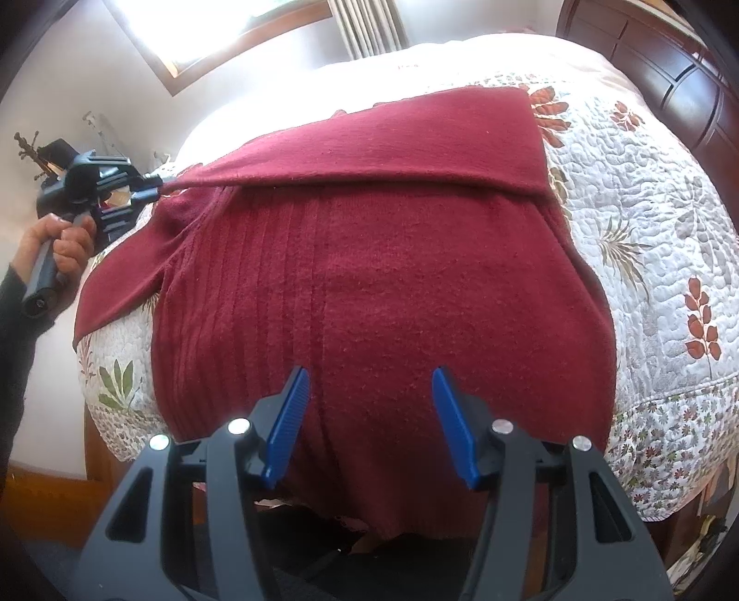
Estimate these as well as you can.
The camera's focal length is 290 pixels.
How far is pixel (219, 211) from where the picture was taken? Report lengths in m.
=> 0.267
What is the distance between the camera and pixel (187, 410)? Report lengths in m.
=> 0.226
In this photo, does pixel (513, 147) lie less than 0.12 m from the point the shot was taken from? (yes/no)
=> No
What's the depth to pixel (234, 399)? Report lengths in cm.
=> 20.4
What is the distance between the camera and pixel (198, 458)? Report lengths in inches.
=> 2.5
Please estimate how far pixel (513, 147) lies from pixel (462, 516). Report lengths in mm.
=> 352
